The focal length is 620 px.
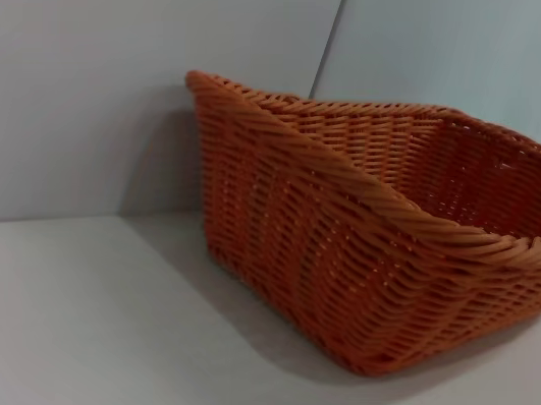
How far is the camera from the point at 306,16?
1.325 ft

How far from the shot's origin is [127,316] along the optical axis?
0.280 metres

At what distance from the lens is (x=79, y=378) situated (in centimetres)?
23.6

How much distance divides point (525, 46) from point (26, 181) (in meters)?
0.485

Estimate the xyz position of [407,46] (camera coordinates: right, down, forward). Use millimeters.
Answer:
(106, -122, 485)

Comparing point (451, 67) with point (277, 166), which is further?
point (451, 67)

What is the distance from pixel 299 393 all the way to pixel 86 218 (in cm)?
16.6

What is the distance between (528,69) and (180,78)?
0.417m

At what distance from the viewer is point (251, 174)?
0.995 ft

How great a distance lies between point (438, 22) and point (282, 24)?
16.6 cm

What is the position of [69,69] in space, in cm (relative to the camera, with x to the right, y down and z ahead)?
(-10.1, -6.7, 31.7)

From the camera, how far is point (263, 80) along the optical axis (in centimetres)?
40.5

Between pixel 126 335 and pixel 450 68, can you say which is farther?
pixel 450 68

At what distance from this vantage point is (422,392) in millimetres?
292

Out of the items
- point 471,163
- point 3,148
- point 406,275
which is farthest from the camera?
point 471,163

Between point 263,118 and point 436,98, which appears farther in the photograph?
point 436,98

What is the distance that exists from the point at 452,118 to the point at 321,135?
0.466ft

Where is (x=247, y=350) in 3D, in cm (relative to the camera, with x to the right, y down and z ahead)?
(-1.1, 6.8, 28.3)

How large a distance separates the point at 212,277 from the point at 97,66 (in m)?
0.126

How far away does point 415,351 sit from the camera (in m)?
0.283

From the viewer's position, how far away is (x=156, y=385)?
9.63 inches

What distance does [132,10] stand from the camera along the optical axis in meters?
0.324

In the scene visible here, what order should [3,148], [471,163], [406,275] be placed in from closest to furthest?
[406,275] < [3,148] < [471,163]
